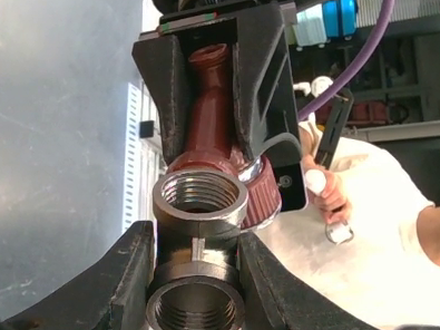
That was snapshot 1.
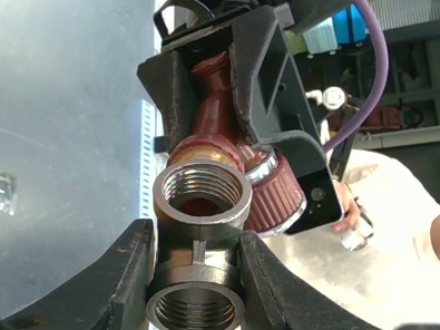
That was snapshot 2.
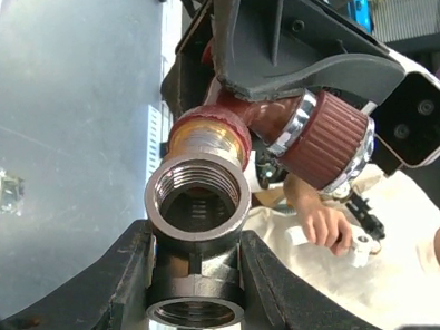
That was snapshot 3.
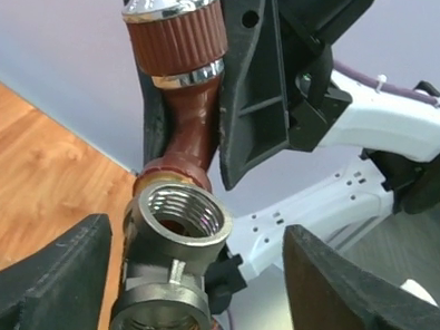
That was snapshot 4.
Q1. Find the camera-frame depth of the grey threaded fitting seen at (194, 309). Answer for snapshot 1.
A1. ~11.9 cm.

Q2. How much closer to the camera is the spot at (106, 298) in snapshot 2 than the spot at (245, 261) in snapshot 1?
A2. 2.6 cm.

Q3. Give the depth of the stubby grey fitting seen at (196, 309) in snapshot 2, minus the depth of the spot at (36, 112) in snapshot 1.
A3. -42.2 cm.

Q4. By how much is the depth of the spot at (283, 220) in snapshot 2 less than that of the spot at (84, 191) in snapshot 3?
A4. 38.4 cm.

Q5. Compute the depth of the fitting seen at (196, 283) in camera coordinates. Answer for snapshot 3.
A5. ~11.3 cm.

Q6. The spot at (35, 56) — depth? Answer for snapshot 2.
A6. ~54.8 cm.

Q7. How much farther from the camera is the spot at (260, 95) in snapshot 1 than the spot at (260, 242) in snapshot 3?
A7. 9.7 cm.

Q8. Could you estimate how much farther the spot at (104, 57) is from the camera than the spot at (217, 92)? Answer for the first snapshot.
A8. ~49.2 cm.

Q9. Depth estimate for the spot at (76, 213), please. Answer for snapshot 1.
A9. ~60.1 cm.

